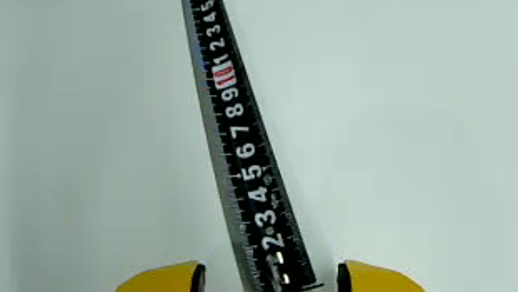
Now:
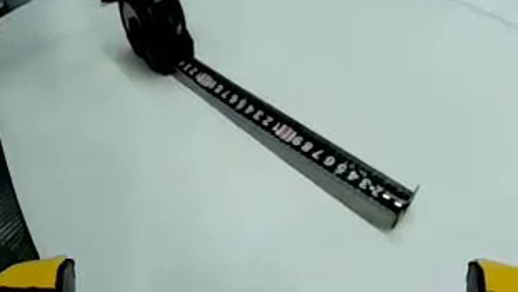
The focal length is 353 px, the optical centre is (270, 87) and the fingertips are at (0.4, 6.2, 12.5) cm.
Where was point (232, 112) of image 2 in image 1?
[190, 12]
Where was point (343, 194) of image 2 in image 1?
[228, 211]
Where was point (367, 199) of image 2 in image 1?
[248, 242]
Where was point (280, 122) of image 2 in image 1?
[228, 55]
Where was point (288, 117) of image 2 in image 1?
[241, 53]
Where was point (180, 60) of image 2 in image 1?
out of view
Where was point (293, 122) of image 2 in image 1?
[240, 64]
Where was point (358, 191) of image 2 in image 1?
[247, 224]
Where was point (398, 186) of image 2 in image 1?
[302, 255]
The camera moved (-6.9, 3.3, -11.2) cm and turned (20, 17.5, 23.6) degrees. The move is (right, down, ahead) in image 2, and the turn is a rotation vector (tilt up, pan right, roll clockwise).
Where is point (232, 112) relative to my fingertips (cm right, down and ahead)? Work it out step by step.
In image 1: (190, 12)
Lens distortion: small
Without the rotation = (190, 12) rotated by (-20, -17.5, -23.6) degrees = (65, 201)
Shift in x = 65 - 232 = -167 px
Pixels from centre = 65 - 270 = -205 px
Depth = (focal length * move right - pixels from centre * move ahead) / shift = (353 * (-6.9) - (-205) * (-11.2)) / (-167) = (-2435.7 - 2296) / (-167) = -4731.7 / (-167) = 28.3 cm
Right of the camera = (x - centre x) * depth / focal length = (232 - 270) * 28.3 / 353 = -3.0 cm
Down from the camera = (y - centre y) * depth / focal length = (112 - 87) * 28.3 / 353 = 2.0 cm
From the fingertips = (right, down, depth) - fingertips = (-3.0, 2.0, 28.3) - (0.4, 6.2, 12.5) = (-3.4, -4.2, 15.8) cm
If I closed now, would that point be between the fingertips? no
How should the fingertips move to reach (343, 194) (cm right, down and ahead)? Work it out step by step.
In image 1: (228, 211)
Lens distortion: small
Without the rotation = (228, 211) rotated by (-20, -17.5, -23.6) degrees = (193, 426)
Shift in y = 426 - 194 = 232 px
Pixels from centre = 426 - 87 = 339 px
Depth = (focal length * move down - pixels from centre * move ahead) / shift = (353 * 3.3 - 339 * (-11.2)) / 232 = (1164.9 - (-3796.8)) / 232 = 4961.7 / 232 = 21.4 cm
Right of the camera ≈ 4.7 cm
Down from the camera ≈ 6.8 cm
From the fingertips = (right, down, depth) - fingertips = (4.7, 6.8, 21.4) - (0.4, 6.2, 12.5) = (4.3, 0.6, 8.9) cm
If I closed now, would that point be between the fingertips? no
